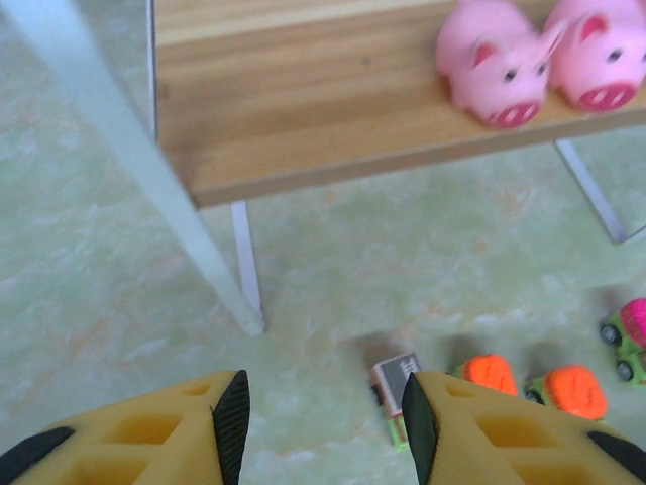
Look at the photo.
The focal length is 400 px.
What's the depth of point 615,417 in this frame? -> 0.246 metres
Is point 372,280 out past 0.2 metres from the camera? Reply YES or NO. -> YES
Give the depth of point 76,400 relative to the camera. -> 0.254 metres
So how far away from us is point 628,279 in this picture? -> 0.287 metres
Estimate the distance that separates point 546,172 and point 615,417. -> 0.189 metres
